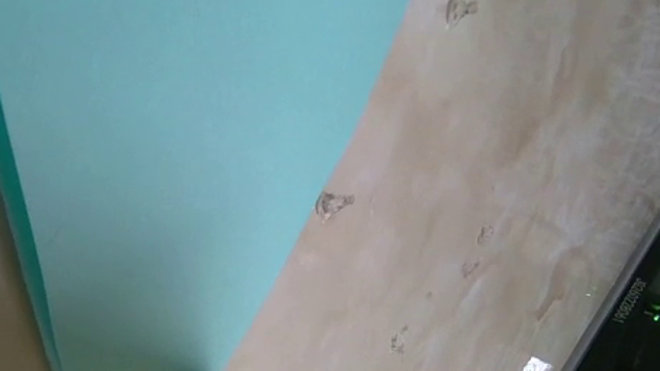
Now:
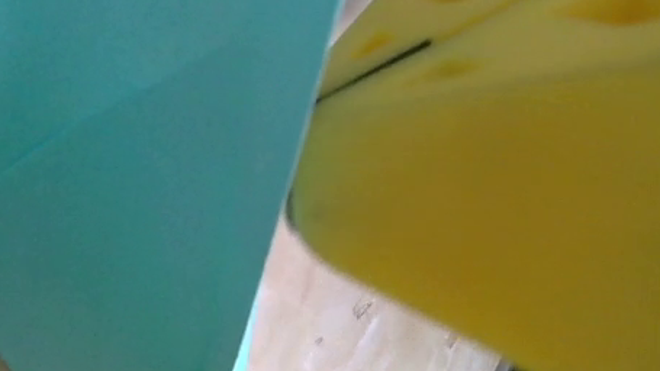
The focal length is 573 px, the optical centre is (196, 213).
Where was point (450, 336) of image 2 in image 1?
[540, 308]
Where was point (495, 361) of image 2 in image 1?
[574, 340]
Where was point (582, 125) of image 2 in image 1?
out of view
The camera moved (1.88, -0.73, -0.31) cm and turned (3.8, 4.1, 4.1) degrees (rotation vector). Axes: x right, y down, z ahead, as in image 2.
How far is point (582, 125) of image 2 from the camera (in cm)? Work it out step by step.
In image 1: out of view, so can't triangulate
Depth by eye: about 3.9 cm
